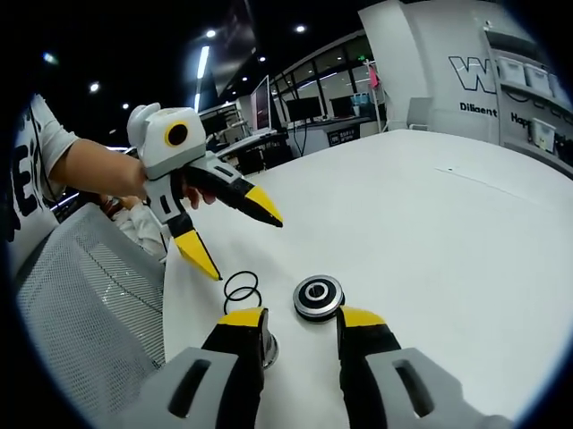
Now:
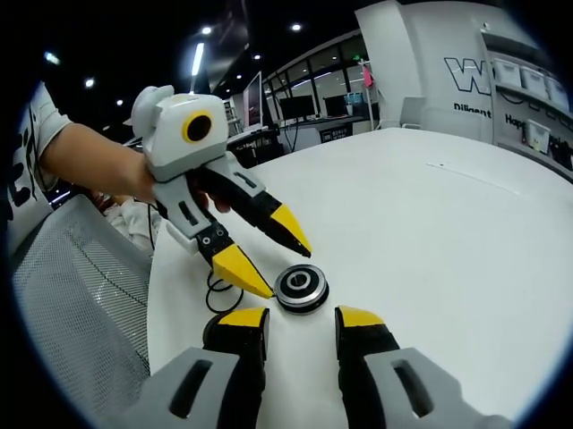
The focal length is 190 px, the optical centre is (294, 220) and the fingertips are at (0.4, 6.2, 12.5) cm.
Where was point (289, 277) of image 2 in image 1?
[307, 288]
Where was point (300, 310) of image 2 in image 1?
[317, 319]
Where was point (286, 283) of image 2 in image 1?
[305, 294]
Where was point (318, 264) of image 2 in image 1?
[333, 273]
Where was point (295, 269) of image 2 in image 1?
[313, 280]
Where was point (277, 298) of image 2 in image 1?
[295, 308]
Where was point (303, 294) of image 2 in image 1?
[321, 305]
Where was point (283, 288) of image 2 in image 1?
[301, 298]
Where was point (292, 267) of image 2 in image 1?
[309, 278]
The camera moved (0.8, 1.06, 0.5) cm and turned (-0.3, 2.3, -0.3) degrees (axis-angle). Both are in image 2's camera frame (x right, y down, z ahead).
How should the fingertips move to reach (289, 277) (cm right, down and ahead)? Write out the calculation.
Same point in image 1: (307, 288)
Lens distortion: small
With the camera's turn undone = (307, 288) rotated by (0.3, -2.3, 0.3) degrees = (299, 287)
Parallax in x = 299 - 289 = 10 px
Pixels from centre = 299 - 294 = 5 px
Depth = (focal length * move right - pixels from centre * move ahead) / parallax = (190 * 0.8 - 5 * 0.5) / 10 = (152 - 2.5) / 10 = 149.5 / 10 = 14.9 cm
Right of the camera ~ -0.4 cm
Down from the camera ~ 4.7 cm
Offset = (right, down, depth) - fingertips = (-0.4, 4.7, 14.9) - (0.4, 6.2, 12.5) = (-0.8, -1.5, 2.4) cm
Between the fingers? no
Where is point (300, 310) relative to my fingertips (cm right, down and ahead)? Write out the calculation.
Same point in image 1: (317, 319)
Lens distortion: small
With the camera's turn undone = (317, 319) rotated by (0.3, -2.3, 0.3) degrees = (309, 317)
Parallax in x = 309 - 300 = 9 px, too small to triangulate
Depth ~ 13.5 cm
Right of the camera ~ 0.5 cm
Down from the camera ~ 7.0 cm
Offset = (right, down, depth) - fingertips = (0.5, 7.0, 13.5) - (0.4, 6.2, 12.5) = (0.1, 0.8, 1.0) cm
Between the fingers? maybe
